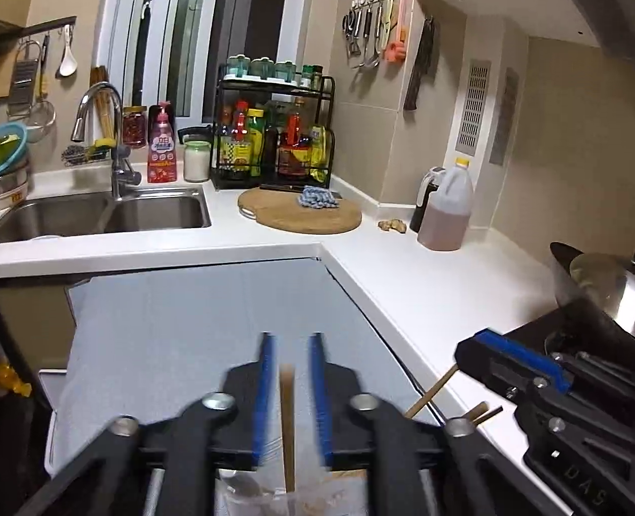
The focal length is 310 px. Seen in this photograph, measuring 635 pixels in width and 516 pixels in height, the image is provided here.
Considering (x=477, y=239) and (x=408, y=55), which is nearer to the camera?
(x=408, y=55)

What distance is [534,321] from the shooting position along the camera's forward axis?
53.4 centimetres

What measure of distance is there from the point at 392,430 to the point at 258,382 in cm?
4.3

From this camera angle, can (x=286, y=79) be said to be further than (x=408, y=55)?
Yes

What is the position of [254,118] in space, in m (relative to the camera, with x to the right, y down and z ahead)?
(-0.203, -0.469, 0.948)

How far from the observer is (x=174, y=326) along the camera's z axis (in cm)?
45.1

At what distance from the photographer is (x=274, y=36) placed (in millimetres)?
985

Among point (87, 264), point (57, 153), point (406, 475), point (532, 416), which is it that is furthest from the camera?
point (57, 153)

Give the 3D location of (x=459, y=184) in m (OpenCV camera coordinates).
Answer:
(0.369, -0.190, 0.725)

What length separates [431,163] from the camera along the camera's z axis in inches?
33.83

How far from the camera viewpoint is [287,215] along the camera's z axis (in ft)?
2.561

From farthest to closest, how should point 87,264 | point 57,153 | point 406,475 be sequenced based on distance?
point 57,153
point 87,264
point 406,475

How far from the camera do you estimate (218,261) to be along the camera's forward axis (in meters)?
0.624

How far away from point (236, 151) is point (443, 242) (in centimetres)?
67.7

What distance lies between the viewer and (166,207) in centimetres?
87.9

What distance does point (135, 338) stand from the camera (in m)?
0.410

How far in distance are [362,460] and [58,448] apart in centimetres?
40.1

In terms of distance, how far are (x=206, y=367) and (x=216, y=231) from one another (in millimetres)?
361

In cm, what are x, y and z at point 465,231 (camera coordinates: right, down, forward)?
(41.8, -7.4, 80.4)

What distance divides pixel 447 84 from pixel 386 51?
8.10 inches

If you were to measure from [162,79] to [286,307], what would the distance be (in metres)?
0.999

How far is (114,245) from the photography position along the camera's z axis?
54.8 cm

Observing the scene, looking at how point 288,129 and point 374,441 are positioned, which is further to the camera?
point 288,129
